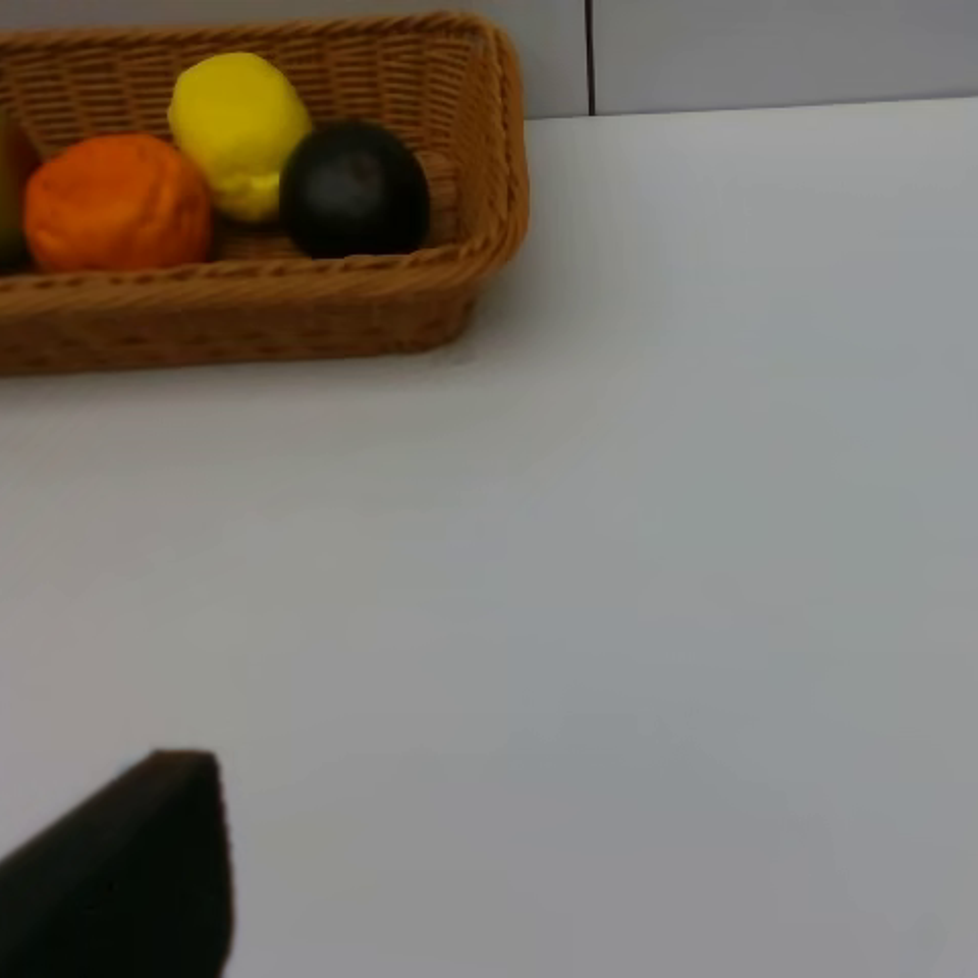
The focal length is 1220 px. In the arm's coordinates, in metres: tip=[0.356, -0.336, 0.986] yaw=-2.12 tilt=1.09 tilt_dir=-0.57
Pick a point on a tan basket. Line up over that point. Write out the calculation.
Tan basket: pixel (249, 322)
Going straight down, the gripper lands: below the image
Error right in the image ≈ -0.152 m
Error up in the image ≈ 0.321 m
Image right, in the arm's axes = (cos(yaw), sin(yaw)) = (cos(-2.12), sin(-2.12)) = (-0.522, -0.853)
Image up, in the arm's axes = (-sin(yaw), cos(yaw)) = (0.853, -0.522)
Move = error right × image right + error up × image up = -0.152 × (-0.522, -0.853) + 0.321 × (0.853, -0.522) = (0.353, -0.038) m
New position = tip + move = (0.356, -0.336) + (0.353, -0.038) = (0.709, -0.374) m
Distance to move = √(0.353² + (-0.038)²) = 0.355 m
Lined up before the move (within 0.02 m)? 0.355 ≥ 0.02, so no
